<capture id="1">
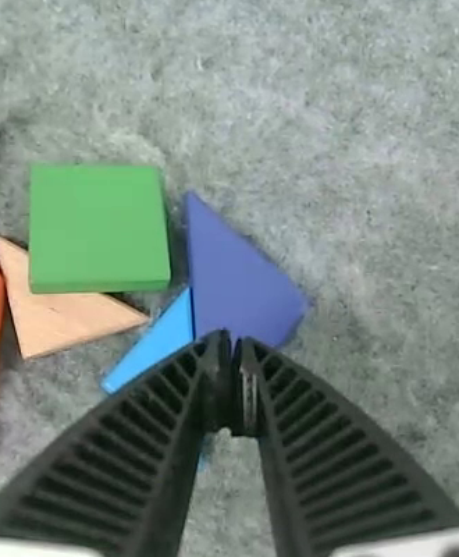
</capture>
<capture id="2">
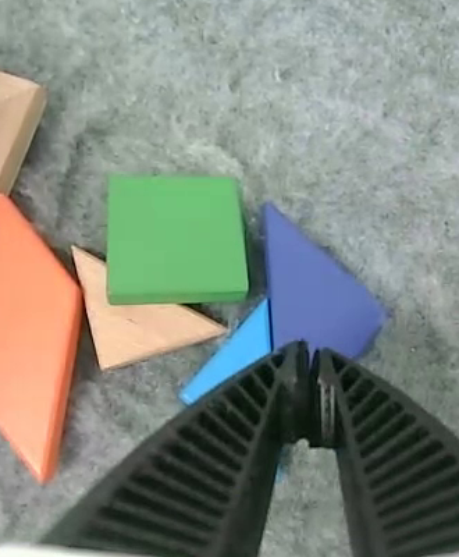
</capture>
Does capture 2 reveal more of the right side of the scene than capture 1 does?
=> no
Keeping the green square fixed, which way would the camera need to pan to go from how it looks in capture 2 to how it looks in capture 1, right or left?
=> right
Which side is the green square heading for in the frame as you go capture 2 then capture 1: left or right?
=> left
